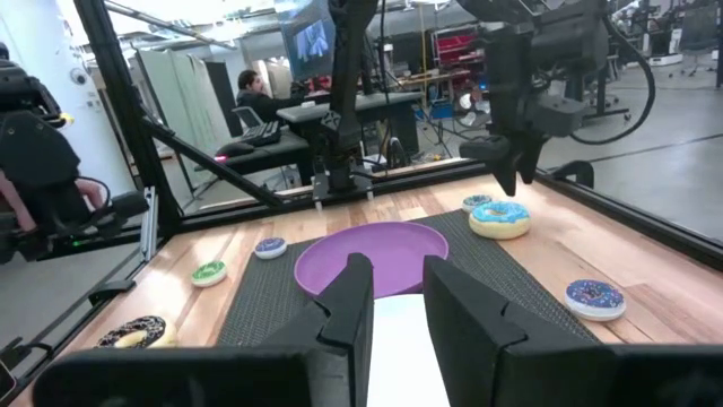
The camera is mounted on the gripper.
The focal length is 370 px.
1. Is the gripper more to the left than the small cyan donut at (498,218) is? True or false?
True.
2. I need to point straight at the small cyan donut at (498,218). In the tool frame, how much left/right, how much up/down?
17.6 cm to the right, then 13.5 cm down.
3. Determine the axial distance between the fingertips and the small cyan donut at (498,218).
37.5 cm.
